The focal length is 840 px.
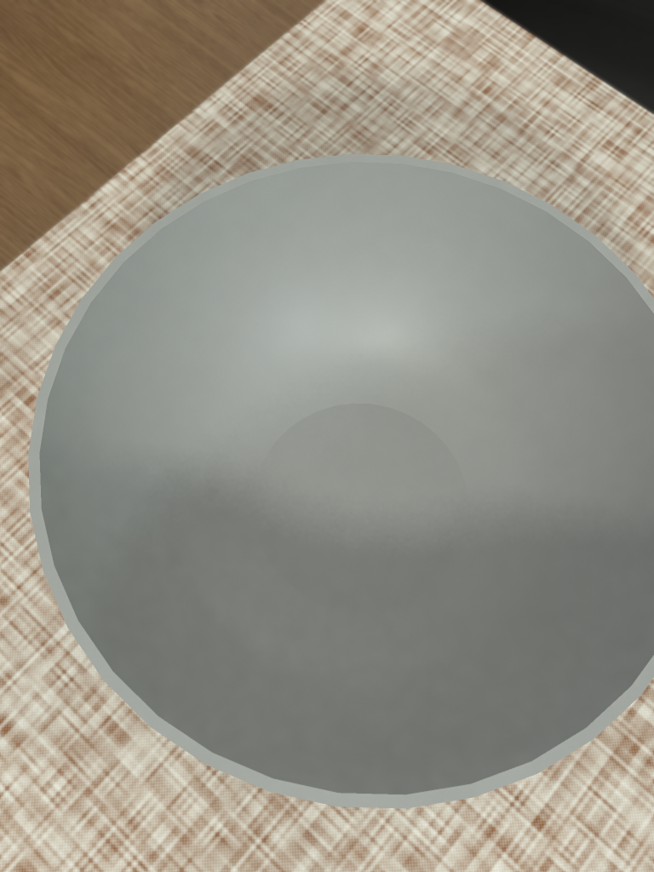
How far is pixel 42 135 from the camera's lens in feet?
4.571

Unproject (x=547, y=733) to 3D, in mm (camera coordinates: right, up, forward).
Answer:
(56, -75, 212)

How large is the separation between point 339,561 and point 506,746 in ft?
0.289

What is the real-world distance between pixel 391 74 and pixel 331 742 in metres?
0.275

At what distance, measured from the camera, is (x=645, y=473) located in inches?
9.88

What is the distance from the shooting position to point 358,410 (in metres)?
0.304

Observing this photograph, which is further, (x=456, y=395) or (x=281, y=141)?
(x=281, y=141)

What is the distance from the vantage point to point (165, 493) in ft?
0.904

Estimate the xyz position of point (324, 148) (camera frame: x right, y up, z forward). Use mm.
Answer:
(-1, 120, 348)

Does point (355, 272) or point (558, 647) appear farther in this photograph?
point (355, 272)

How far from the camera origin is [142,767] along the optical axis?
0.870ft

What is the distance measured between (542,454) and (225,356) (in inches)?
4.48

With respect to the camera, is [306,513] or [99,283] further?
[306,513]

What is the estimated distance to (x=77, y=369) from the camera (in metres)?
0.243

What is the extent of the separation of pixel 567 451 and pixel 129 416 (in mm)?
144

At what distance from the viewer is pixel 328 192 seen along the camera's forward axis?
0.268 metres

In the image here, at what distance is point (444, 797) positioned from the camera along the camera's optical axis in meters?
0.197
